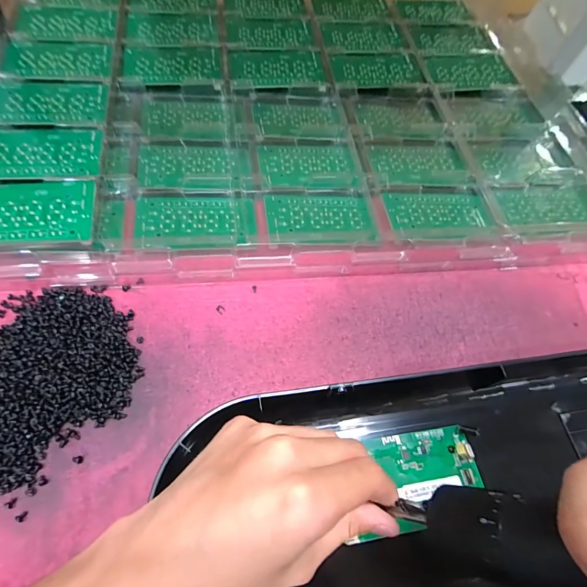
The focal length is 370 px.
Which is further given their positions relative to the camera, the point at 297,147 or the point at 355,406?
the point at 297,147

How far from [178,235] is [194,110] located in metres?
0.169

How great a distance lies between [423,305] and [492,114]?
11.38 inches

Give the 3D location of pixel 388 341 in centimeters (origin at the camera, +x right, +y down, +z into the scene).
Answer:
(7.8, 4.2, 31.7)

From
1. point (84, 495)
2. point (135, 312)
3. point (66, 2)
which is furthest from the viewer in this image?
point (66, 2)

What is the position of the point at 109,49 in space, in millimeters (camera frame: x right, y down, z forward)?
(-204, -266, 417)

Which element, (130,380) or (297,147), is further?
(297,147)

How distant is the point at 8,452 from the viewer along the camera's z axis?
227 mm

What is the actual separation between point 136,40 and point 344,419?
465mm

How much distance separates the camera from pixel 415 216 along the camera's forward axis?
1.226 ft

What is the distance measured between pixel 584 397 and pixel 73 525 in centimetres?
38.9

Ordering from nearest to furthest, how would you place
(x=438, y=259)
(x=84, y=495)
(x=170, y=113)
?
(x=84, y=495), (x=438, y=259), (x=170, y=113)

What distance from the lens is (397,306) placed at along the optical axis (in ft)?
1.097

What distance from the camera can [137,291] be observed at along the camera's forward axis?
0.993 ft

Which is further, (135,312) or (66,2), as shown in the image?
(66,2)

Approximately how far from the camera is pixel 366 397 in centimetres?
28.5

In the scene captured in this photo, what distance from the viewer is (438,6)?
0.567m

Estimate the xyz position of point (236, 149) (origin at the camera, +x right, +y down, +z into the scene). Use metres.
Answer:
(-0.059, -0.144, 0.388)

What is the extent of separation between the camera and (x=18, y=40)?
1.314 ft

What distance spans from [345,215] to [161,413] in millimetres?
240

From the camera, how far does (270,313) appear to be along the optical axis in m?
0.311

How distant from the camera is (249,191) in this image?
356mm

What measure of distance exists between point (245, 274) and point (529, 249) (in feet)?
0.892
